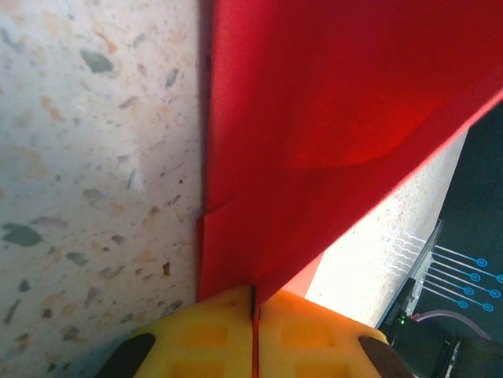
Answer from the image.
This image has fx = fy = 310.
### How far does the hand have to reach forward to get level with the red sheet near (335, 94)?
About 11mm along the axis.

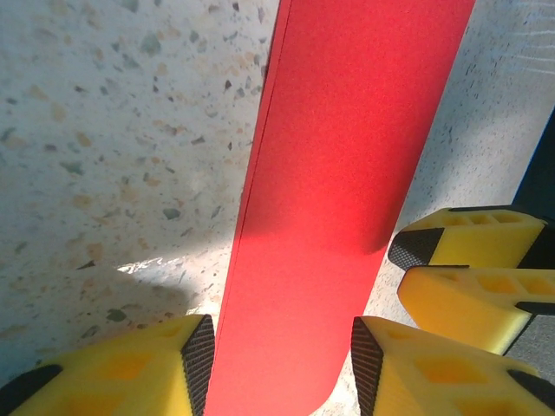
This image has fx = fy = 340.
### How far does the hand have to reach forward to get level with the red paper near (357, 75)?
About 47mm along the axis.

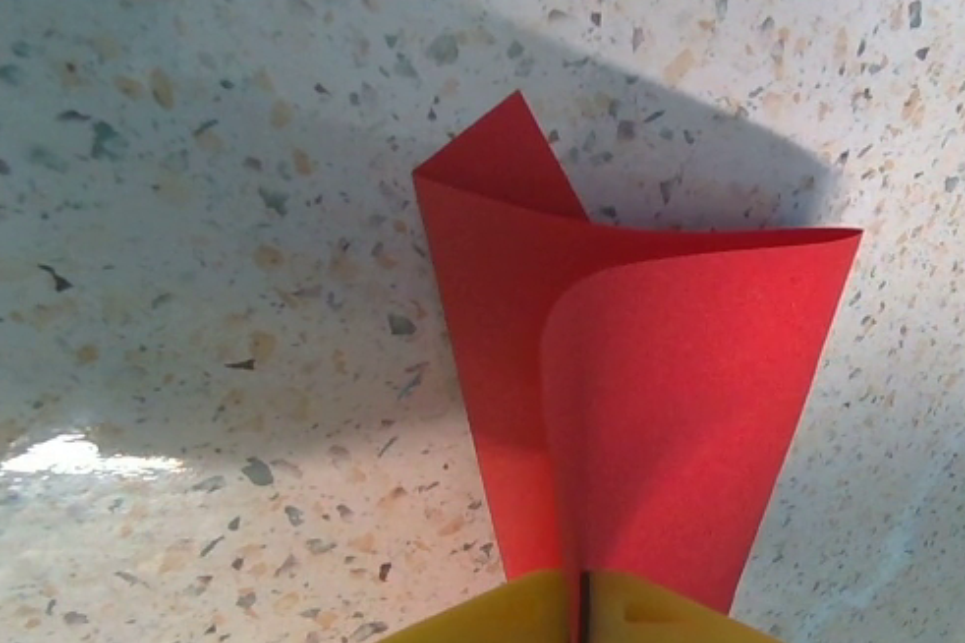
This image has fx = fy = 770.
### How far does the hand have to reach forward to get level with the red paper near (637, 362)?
About 37mm along the axis.

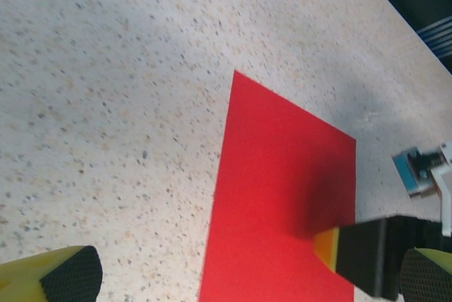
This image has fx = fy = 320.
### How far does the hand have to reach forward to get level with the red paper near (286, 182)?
About 185mm along the axis.

